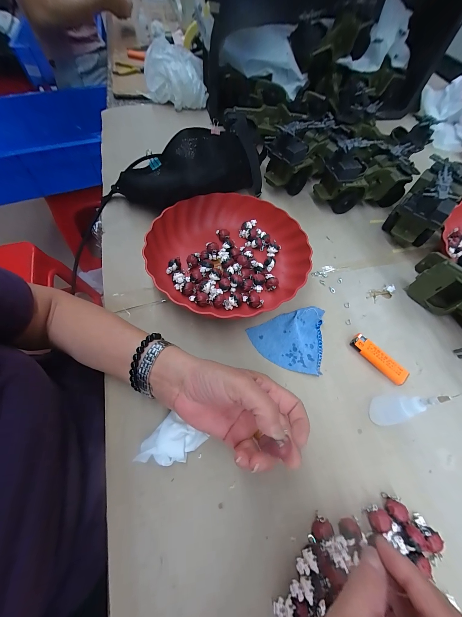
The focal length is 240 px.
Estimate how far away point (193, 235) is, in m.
0.352
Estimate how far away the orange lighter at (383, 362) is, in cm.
33.0
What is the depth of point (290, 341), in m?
0.328
